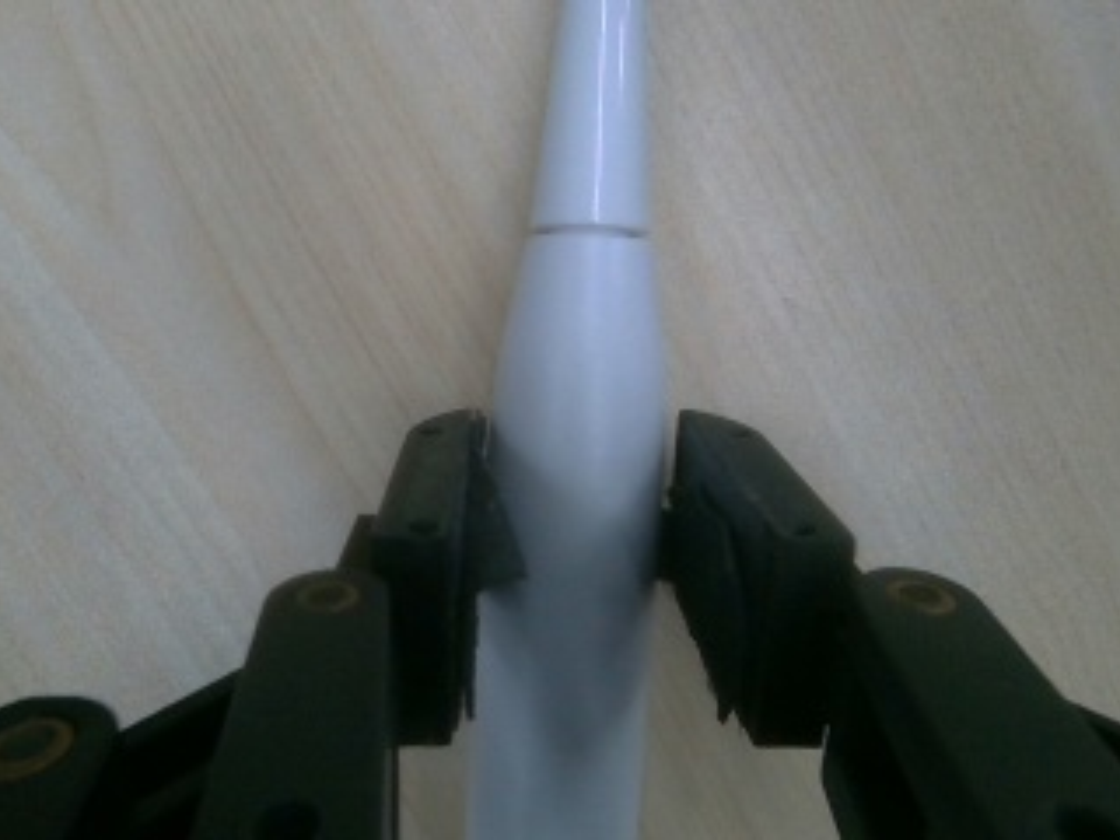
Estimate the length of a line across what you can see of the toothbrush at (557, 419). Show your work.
Real size ≈ 2.0 cm
Opposite edges: (496, 416), (664, 426)
Size in the image = √((664 - 496)² + (426 - 416)²) = 168 px
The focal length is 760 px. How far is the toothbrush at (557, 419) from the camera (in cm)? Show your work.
Distance = focal length × real size / size in the image = 760 × 2.0 / 168 = 9.0 cm
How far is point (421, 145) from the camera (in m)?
0.12
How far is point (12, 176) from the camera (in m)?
0.12
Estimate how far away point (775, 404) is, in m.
0.12
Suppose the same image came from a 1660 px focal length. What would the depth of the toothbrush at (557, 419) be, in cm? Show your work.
Distance = focal length × real size / size in the image = 1660 × 2.0 / 168 = 19.8 cm
